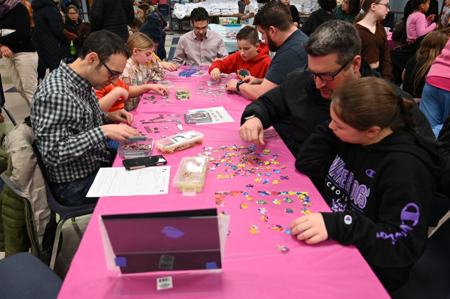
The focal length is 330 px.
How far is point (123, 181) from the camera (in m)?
1.475
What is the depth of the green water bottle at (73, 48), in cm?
569.5
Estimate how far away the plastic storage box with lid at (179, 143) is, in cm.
182.8
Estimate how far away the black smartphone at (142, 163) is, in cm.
163.3
